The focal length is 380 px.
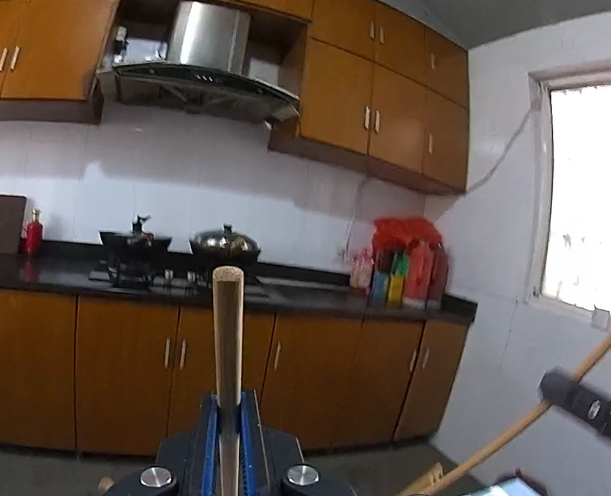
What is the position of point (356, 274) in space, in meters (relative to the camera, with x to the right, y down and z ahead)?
(0.294, 0.148, 2.181)

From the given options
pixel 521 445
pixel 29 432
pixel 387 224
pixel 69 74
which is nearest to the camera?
pixel 29 432

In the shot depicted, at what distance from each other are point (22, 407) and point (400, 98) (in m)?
2.282

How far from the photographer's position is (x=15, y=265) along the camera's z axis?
1221 millimetres

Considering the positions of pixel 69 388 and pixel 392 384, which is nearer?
pixel 69 388

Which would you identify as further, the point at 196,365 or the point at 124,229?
the point at 124,229

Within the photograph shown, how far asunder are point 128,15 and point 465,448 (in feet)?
9.541

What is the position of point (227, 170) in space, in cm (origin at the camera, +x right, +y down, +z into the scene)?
(-38.8, -40.5, 191.2)

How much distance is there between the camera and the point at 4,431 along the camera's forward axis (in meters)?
1.014

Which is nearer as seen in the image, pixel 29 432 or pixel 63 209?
pixel 29 432

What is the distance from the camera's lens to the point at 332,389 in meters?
1.617

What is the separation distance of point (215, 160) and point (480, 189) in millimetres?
1486

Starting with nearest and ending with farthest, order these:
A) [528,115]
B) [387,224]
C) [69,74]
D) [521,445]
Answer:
[69,74] → [521,445] → [528,115] → [387,224]

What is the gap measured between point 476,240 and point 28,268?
2.238 m

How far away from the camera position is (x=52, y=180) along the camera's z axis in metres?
1.531

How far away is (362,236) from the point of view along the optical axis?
2.272m

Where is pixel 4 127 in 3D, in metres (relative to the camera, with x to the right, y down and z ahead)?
(-1.436, -0.688, 1.396)

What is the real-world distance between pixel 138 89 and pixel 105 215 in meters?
0.632

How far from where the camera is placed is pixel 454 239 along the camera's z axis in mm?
2202

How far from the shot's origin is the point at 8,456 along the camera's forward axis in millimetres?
1001

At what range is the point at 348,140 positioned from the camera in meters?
1.780

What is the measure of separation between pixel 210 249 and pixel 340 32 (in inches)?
50.60

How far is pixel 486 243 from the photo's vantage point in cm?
196.4
